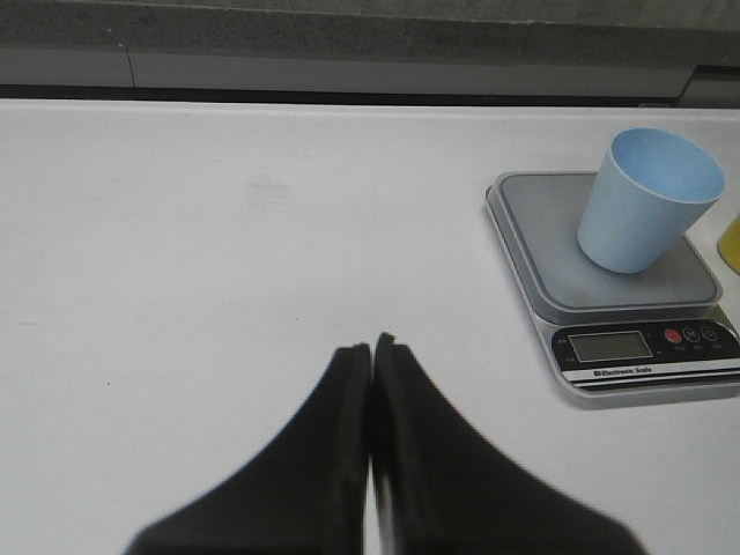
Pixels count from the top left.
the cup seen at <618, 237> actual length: 10.0 centimeters
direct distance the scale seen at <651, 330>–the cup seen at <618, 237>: 7.3 centimeters
